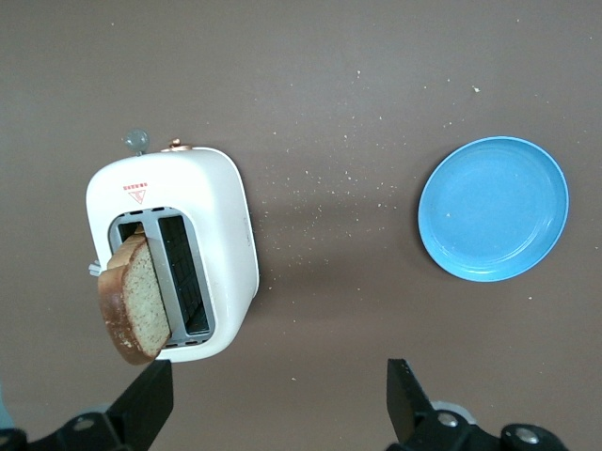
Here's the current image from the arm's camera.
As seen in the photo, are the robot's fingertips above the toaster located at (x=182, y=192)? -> no
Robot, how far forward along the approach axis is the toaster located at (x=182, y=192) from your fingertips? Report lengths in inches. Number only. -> 7.3
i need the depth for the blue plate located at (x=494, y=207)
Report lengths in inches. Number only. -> 19.6
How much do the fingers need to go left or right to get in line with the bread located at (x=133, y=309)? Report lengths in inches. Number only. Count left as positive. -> 5.4
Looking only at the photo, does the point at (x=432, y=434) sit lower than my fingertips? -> yes
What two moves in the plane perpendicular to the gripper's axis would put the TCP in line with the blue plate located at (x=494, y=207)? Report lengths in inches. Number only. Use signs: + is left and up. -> -10.7, 2.5
